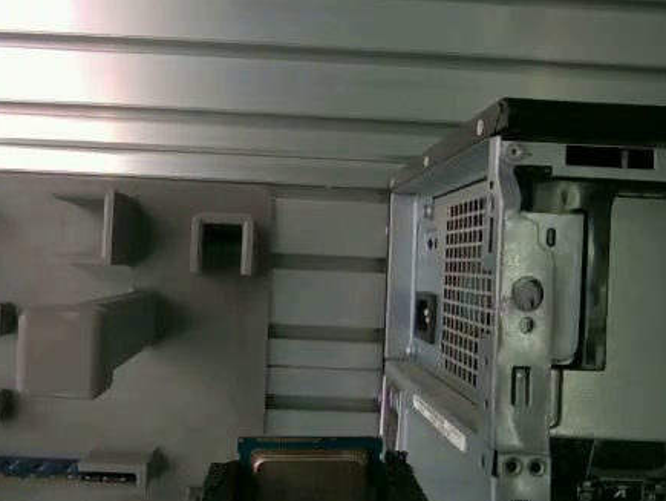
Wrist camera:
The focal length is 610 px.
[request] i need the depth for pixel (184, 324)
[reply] 32.9 centimeters.
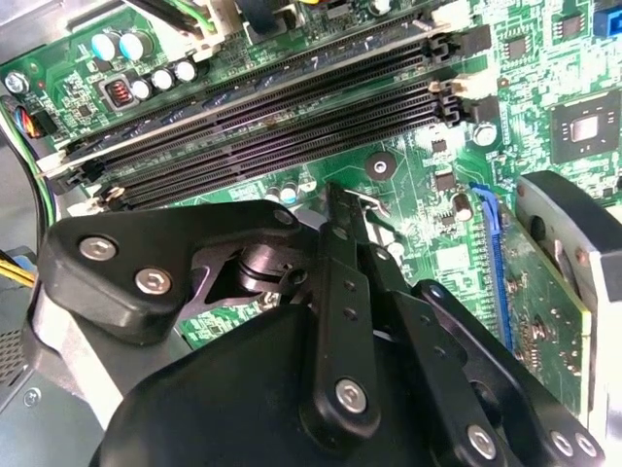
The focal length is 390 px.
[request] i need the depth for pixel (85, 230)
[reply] 7.5 centimeters.
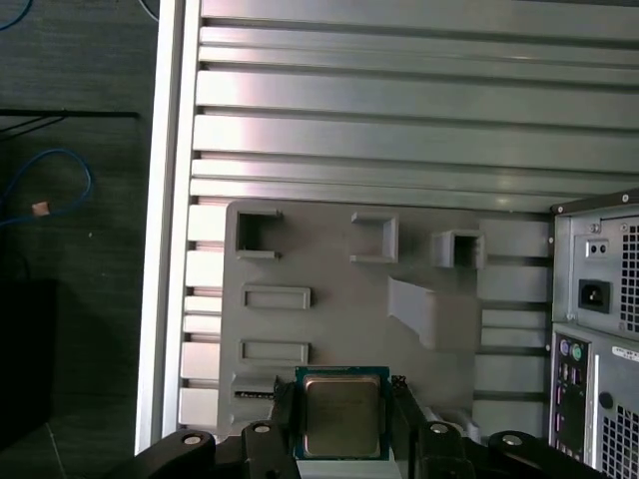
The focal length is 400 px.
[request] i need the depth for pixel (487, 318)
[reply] 34.5 centimeters.
